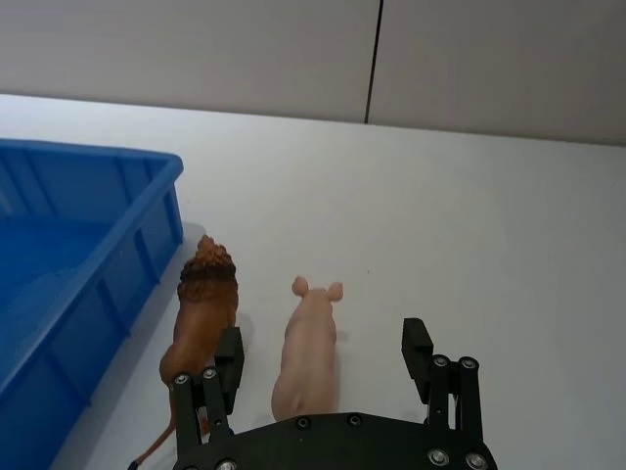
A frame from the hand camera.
**Determine the distance from the pig doll seen at (308,342) to the lion doll seen at (204,304). [metres] Roughly is fine. Answer in a sentence.**
distance from the pig doll seen at (308,342) to the lion doll seen at (204,304) is roughly 0.06 m

**Which of the lion doll seen at (204,304) and the spot at pixel (476,109) is at the greater distance from the camera? Answer in a sentence.**
Of the two, the lion doll seen at (204,304) and the spot at pixel (476,109), the farther is the spot at pixel (476,109).

**Need depth of the pig doll seen at (308,342) from the camera. [metres] Roughly is fine. Answer in a sentence.**
Relative to the camera, the pig doll seen at (308,342) sits at a depth of 0.21 m.

**How far does the spot at pixel (124,375) sit from the spot at pixel (426,60) (metres)? Roughly is fine. Answer in a sentence.**
The vector from the spot at pixel (426,60) to the spot at pixel (124,375) has a length of 0.46 m.

**quick check: the spot at pixel (238,30) or the spot at pixel (124,375) closer to cam? Answer in a sentence.**
Of the spot at pixel (238,30) and the spot at pixel (124,375), the camera is closer to the spot at pixel (124,375).

